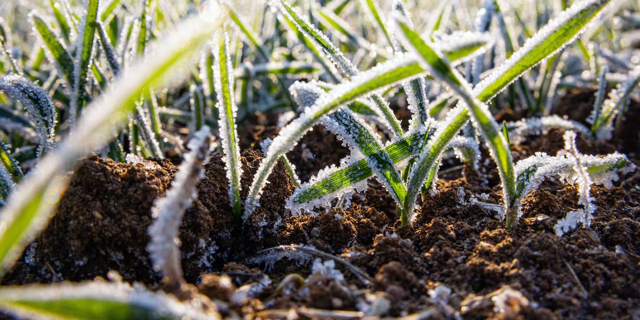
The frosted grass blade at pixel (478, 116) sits 24.8 centimeters from the camera.
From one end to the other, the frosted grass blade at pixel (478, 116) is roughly 9.0 centimeters.
